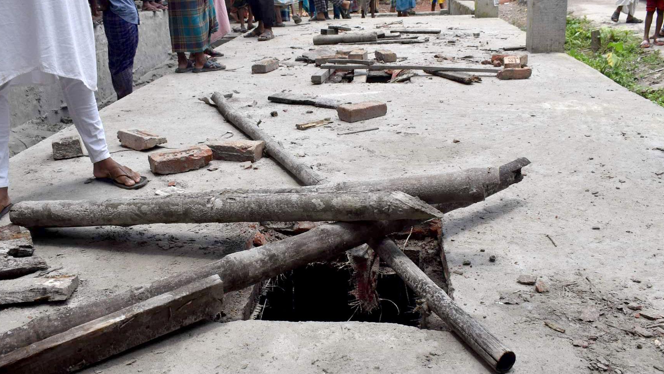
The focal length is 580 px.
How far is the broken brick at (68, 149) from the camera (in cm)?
375.4
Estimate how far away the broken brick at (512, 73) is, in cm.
527.7
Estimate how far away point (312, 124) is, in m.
4.156
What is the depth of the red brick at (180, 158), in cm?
336.9
